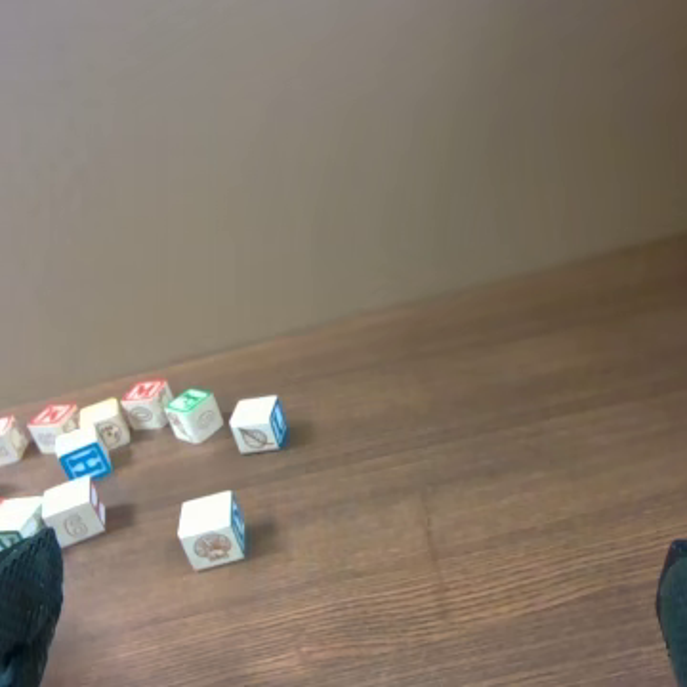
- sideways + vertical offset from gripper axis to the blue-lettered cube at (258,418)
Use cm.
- left by 7.5 cm, down by 16.4 cm
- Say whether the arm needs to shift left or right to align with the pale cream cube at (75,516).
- left
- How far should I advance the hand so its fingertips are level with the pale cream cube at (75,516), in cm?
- roughly 24.1 cm
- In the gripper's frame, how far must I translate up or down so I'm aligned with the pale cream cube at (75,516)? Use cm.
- down by 19.6 cm
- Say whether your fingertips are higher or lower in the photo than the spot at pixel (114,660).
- higher
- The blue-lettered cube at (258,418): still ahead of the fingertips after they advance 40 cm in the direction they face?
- nope
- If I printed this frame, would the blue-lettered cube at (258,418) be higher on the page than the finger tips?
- yep
